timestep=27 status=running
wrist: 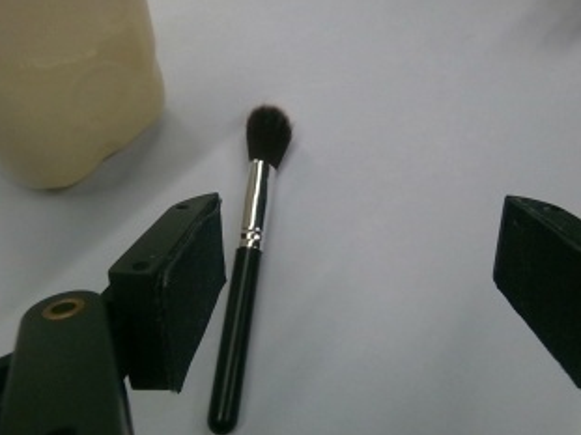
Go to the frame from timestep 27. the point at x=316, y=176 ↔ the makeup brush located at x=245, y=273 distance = 0.069 m
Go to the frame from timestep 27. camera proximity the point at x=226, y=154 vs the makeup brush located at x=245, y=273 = the makeup brush located at x=245, y=273
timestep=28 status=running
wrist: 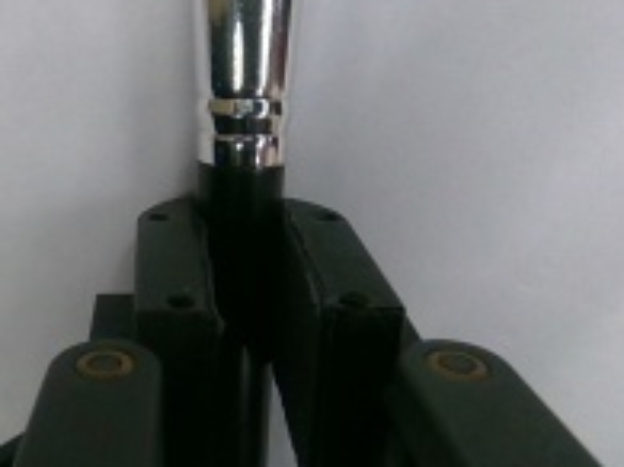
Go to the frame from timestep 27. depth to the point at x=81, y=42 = 0.146 m
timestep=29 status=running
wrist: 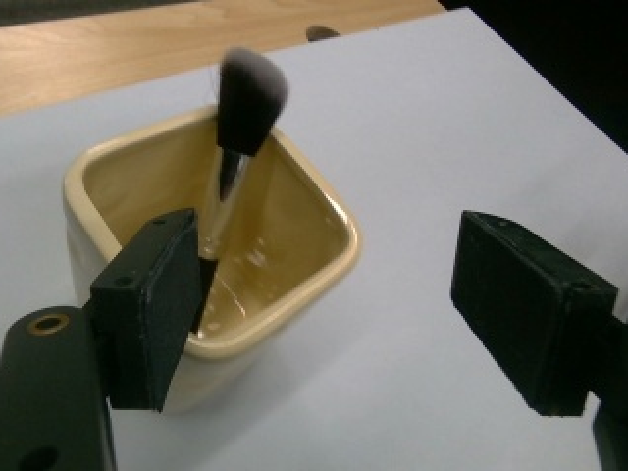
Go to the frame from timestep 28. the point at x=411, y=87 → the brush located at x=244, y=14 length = 0.039 m
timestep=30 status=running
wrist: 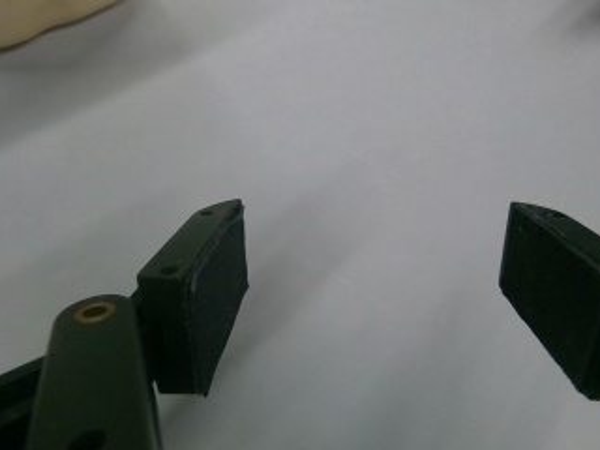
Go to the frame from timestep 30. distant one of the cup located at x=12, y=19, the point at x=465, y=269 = the point at x=465, y=269
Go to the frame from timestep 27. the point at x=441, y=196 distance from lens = 0.222 m
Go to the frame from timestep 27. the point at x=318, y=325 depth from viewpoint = 0.185 m
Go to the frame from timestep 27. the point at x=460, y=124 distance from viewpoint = 0.247 m
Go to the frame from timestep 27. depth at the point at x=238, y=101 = 0.237 m
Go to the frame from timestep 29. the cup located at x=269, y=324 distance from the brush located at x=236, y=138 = 0.071 m
